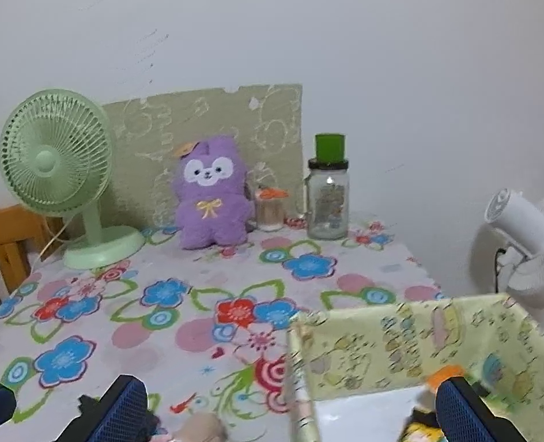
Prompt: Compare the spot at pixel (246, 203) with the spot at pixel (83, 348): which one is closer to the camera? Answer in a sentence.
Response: That's the spot at pixel (83, 348).

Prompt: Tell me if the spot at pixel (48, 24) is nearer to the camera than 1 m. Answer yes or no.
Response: yes

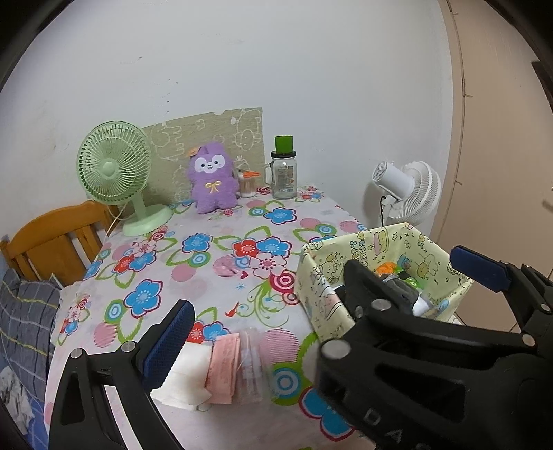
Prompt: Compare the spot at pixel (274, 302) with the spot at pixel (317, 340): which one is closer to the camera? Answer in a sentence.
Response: That's the spot at pixel (317, 340).

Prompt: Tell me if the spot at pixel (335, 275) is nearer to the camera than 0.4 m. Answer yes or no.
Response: yes

